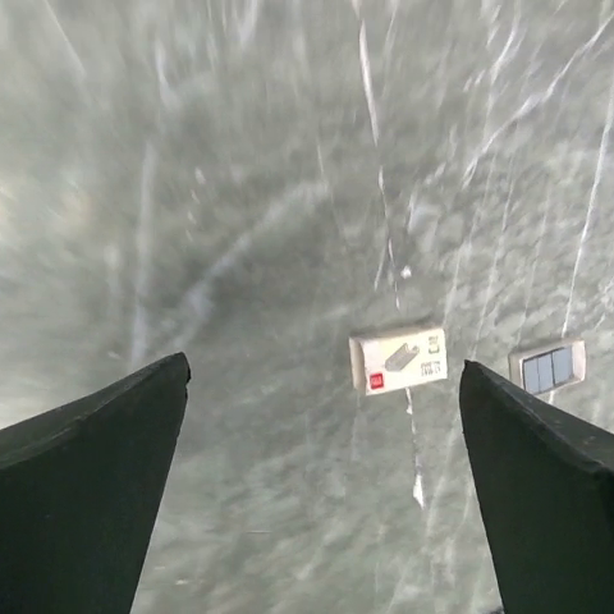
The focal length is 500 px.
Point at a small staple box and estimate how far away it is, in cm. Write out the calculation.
Position in the image: (399, 358)
Endpoints: (352, 367), (445, 352)
Apparent size = √((445 - 352)² + (367 - 352)²) = 94 px
Real size ≈ 5.6 cm
Depth = focal length × real size / apparent size = 500 × 5.6 / 94 = 29.8 cm
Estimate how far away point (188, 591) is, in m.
0.263
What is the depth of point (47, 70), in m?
0.215
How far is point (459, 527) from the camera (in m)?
0.337
